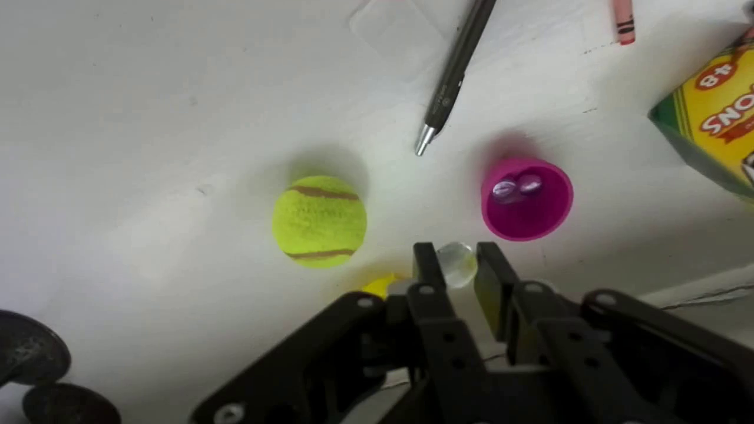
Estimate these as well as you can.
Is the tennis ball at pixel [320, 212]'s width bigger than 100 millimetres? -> no
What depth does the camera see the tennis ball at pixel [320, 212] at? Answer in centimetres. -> That's 26.2 centimetres.
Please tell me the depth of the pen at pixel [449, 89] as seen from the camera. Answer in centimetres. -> The pen at pixel [449, 89] sits about 27.0 centimetres away.
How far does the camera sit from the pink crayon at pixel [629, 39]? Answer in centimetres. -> The camera is 25.8 centimetres from the pink crayon at pixel [629, 39].
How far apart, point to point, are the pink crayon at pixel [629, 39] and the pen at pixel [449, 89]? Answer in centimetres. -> About 10.9 centimetres.
